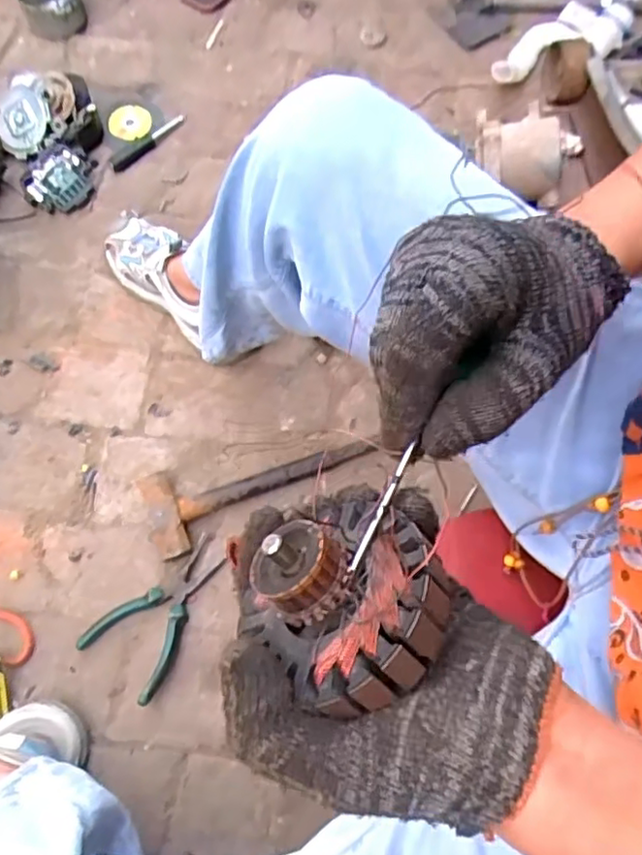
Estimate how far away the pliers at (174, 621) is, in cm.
72.4
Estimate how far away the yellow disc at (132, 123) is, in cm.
102.8
